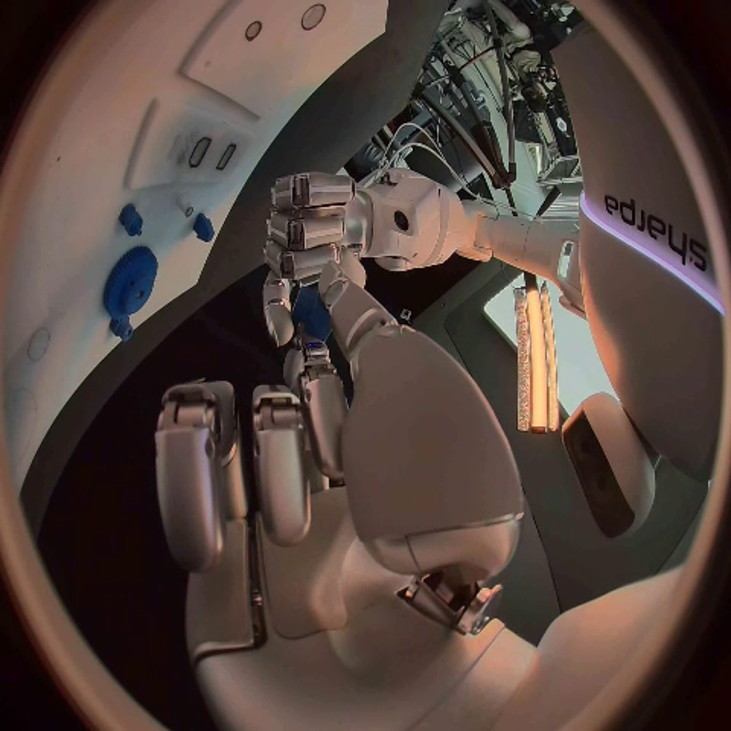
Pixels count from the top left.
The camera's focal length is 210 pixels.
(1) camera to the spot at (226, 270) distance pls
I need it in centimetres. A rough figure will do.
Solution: 36 centimetres
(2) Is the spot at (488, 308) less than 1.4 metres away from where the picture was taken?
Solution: Nope
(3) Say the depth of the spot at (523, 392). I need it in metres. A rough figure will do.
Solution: 0.47 metres
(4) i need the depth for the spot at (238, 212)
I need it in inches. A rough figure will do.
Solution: 10 inches
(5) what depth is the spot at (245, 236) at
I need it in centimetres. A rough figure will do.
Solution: 34 centimetres
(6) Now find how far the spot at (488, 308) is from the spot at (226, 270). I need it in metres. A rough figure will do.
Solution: 2.50 metres
